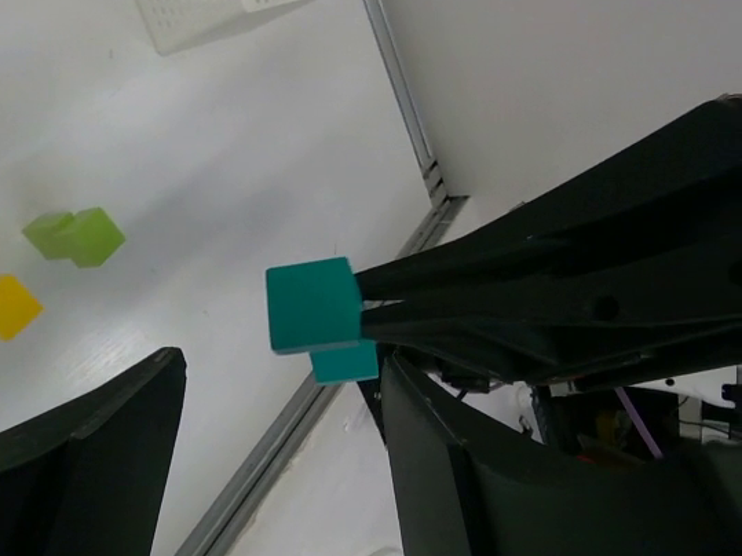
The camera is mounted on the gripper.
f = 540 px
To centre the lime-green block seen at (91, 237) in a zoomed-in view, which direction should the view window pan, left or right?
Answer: left
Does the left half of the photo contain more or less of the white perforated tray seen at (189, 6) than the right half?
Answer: more
